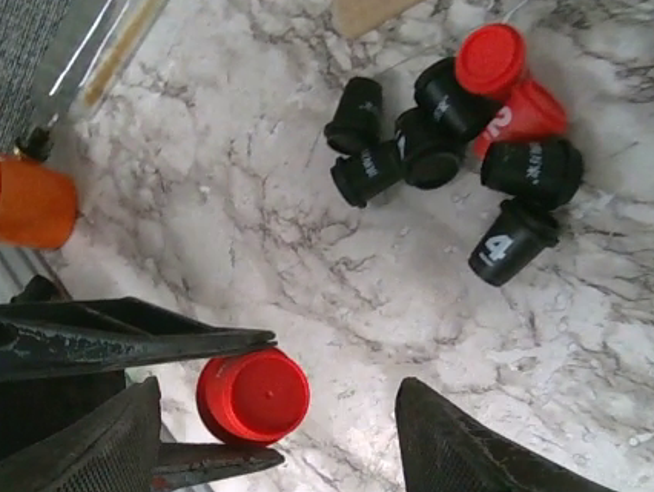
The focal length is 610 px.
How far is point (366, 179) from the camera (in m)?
0.369
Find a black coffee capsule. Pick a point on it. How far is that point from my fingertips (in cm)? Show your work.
Where the fingertips would meet: pixel (264, 398), depth: about 14.9 cm
Black coffee capsule: pixel (524, 229), depth: about 30.5 cm
Forward = object depth - fingertip depth = 30.5 - 14.9 = 15.6 cm
Right of the fingertips: about 12.6 cm
Down from the fingertips: about -6.6 cm
Distance = sqrt(forward^2 + right^2 + down^2) = sqrt(15.6^2 + 12.6^2 + (-6.6)^2) = 21.1 cm
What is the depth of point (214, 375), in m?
0.189
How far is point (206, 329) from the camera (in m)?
0.204
